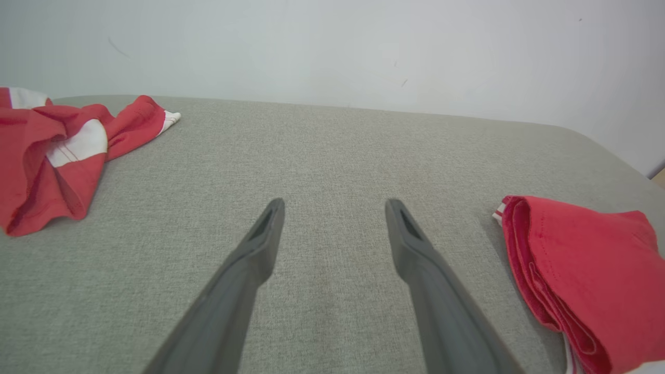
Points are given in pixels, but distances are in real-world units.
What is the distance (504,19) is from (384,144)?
45.0 cm

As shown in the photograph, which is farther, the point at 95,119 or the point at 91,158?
the point at 95,119

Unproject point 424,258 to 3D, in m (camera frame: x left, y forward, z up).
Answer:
(-0.027, 0.074, -0.023)

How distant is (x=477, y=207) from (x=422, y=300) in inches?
9.02

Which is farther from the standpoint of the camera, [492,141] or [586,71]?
[586,71]

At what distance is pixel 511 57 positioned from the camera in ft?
1.84

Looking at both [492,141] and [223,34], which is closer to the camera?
[492,141]

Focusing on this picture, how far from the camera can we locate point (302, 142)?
29.8 centimetres

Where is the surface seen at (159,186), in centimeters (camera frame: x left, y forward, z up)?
(15.0, 22.1, -0.6)

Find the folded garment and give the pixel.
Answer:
(587,259)

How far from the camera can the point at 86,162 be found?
21.4 cm

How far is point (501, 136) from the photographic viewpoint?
40.8 centimetres

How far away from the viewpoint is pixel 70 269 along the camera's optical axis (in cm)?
16.2

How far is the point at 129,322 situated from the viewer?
0.483ft

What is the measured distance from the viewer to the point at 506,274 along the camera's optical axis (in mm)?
209

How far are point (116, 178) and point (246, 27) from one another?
361 mm

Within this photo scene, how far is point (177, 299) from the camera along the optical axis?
0.16 m

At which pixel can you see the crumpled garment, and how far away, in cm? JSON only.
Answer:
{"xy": [46, 156], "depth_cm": 20.1}

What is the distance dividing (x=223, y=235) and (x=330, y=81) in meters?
0.43
